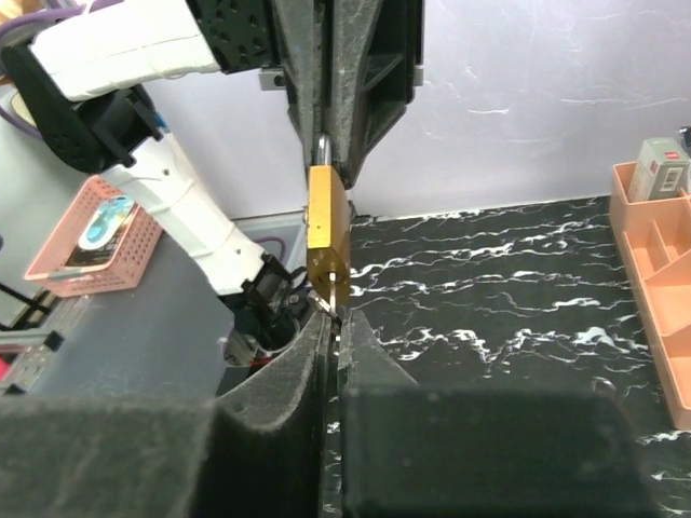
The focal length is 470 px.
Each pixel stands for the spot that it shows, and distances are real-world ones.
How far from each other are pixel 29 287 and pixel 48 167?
0.629 metres

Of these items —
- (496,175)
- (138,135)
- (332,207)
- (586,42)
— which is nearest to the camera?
(332,207)

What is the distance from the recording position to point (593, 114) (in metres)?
0.659

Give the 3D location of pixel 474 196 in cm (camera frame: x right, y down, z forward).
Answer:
(22.3, -10.7, 80.0)

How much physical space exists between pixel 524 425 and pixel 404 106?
0.206 metres

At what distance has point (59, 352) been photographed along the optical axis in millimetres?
838

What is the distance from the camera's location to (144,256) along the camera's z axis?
0.937m

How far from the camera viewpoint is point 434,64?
65.5 cm

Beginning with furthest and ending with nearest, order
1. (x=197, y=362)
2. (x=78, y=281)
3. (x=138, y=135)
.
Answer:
(x=78, y=281) → (x=197, y=362) → (x=138, y=135)

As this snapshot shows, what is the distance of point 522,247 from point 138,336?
639 millimetres

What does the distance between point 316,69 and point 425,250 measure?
0.579 meters

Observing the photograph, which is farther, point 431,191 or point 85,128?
point 431,191

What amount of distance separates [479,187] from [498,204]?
0.052 meters

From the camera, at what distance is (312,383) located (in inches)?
3.41

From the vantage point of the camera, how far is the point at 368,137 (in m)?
0.199

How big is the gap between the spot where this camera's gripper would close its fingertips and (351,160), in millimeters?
56

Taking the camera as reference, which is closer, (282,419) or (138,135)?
(282,419)

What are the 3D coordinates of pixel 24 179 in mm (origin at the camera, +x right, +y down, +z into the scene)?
(-1562, -386, 2323)

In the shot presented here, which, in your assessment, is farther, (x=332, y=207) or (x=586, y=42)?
(x=586, y=42)

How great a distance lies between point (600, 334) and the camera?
21.12 inches

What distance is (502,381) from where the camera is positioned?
1.750 ft

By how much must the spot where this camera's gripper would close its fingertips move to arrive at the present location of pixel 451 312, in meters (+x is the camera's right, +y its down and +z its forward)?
(0.147, 0.053, 0.478)

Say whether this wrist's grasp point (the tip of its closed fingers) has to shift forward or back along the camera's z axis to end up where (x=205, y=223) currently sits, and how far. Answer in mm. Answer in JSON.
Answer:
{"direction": "forward", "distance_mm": 380}

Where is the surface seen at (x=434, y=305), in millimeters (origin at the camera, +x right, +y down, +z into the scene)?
(124, 65, 645)

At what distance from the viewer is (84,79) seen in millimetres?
393

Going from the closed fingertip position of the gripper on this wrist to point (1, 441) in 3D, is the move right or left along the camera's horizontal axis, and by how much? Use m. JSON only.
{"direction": "left", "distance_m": 0.021}

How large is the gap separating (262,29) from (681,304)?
51.6 centimetres
